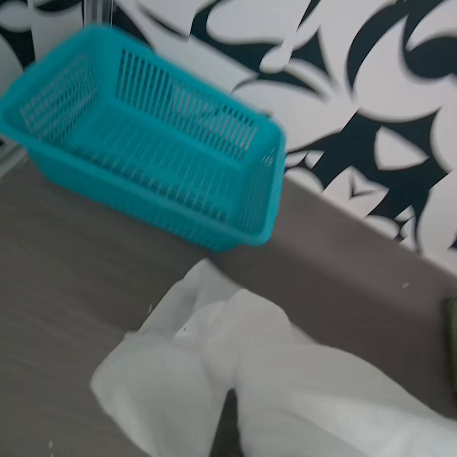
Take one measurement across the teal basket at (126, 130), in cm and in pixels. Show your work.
Physical size: about 24.8 cm
Edges: (110, 206), (189, 74)
Apparent size = sqrt((189 - 110)^2 + (206 - 74)^2) = 154 px
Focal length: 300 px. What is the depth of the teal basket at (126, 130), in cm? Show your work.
Depth = focal length * physical size / apparent size = 300 * 24.8 / 154 = 48.3 cm
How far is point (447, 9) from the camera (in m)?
0.42
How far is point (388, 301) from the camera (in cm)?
60.2
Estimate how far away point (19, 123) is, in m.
0.36
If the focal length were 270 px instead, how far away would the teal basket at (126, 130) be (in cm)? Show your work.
Depth = focal length * physical size / apparent size = 270 * 24.8 / 154 = 43.5 cm
